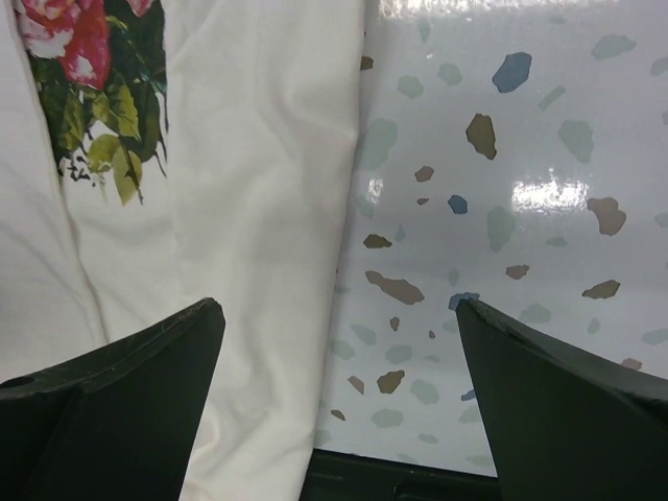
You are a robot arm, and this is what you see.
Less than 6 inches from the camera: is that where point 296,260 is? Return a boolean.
False
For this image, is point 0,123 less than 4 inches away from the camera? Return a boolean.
False
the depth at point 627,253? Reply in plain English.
6.9 inches, roughly.
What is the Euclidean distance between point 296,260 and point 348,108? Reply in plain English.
I'd say 3.2 inches.
